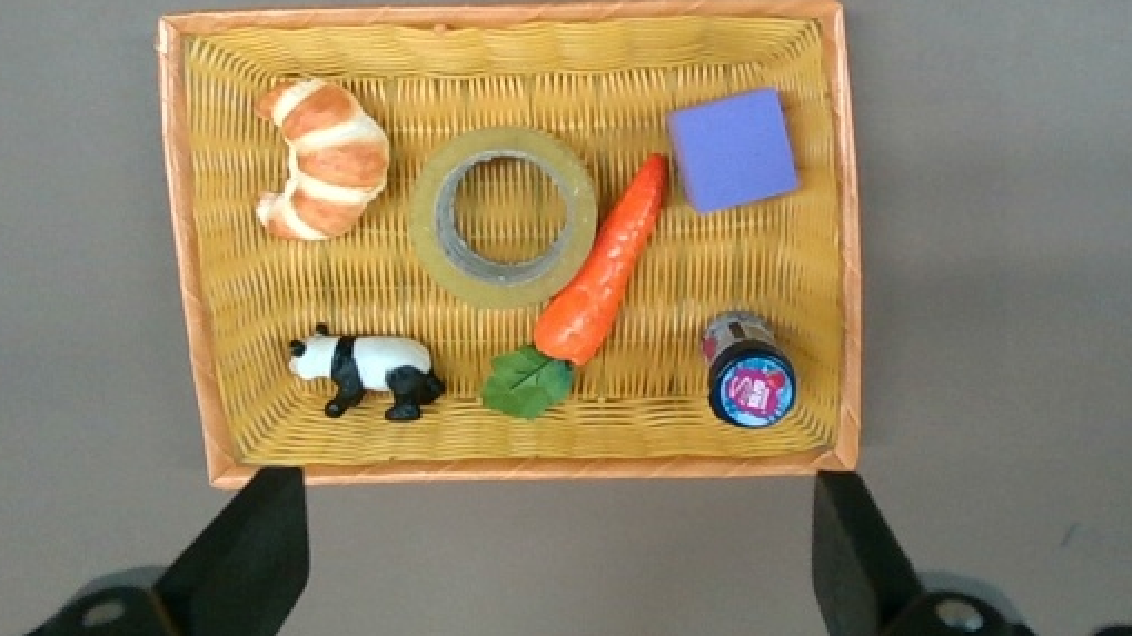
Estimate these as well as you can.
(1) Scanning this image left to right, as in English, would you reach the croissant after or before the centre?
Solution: before
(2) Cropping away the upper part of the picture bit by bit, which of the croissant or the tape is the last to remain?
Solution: the tape
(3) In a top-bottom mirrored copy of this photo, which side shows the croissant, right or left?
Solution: left
